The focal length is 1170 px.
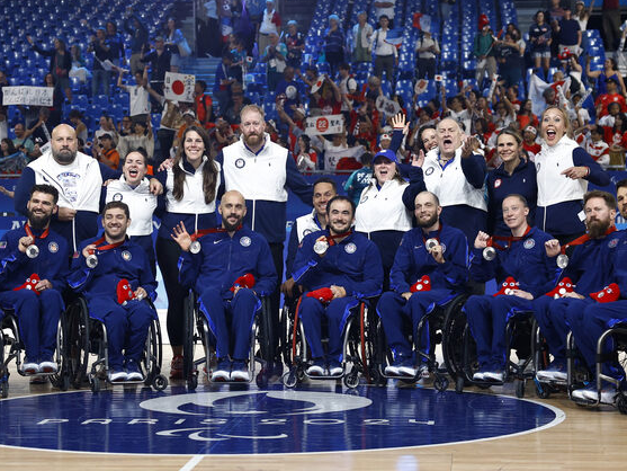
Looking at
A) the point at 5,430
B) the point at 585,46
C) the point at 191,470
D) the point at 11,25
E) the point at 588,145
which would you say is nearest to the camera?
the point at 191,470

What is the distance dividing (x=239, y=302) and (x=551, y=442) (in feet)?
8.09

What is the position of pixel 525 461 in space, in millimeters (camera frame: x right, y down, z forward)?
(915, 977, 5143)

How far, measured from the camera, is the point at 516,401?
7.18m

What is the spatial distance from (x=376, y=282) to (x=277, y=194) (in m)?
1.03

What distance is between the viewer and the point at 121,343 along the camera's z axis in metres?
7.45

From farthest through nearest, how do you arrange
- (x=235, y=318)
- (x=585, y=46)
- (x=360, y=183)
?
(x=585, y=46)
(x=360, y=183)
(x=235, y=318)

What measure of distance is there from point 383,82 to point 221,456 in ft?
36.7

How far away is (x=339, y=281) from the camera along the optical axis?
798 cm

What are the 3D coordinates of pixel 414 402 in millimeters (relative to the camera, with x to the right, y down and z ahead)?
(602, 997, 7037)

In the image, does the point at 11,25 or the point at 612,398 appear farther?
the point at 11,25

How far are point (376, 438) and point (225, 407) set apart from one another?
1394mm

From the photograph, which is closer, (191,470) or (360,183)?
(191,470)

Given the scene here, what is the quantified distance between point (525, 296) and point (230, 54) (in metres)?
9.88

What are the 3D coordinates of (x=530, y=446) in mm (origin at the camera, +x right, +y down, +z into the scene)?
(1011, 983, 5532)

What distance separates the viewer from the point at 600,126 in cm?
1310

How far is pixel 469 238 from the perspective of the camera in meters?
8.16

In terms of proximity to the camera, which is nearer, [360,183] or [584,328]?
[584,328]

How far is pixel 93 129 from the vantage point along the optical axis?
15.9m

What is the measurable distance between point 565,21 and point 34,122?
7068 mm

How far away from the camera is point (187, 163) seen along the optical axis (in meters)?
8.22

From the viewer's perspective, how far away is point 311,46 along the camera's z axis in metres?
17.7

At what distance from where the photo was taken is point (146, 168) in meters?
8.62
